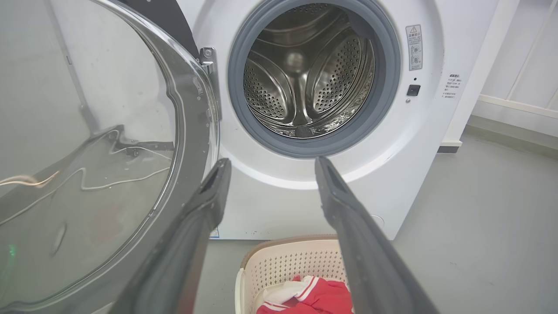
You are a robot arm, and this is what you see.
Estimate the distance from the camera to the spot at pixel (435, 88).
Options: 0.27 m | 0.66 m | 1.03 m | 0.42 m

0.42 m

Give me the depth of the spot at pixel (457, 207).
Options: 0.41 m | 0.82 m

0.82 m

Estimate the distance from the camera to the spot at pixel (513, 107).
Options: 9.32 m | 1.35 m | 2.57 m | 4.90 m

1.35 m

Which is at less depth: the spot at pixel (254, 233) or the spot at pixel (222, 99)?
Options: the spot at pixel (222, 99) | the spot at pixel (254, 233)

the spot at pixel (222, 99)

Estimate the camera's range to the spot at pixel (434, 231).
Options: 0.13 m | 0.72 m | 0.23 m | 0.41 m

0.72 m

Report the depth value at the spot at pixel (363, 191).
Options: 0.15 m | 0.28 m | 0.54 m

0.54 m

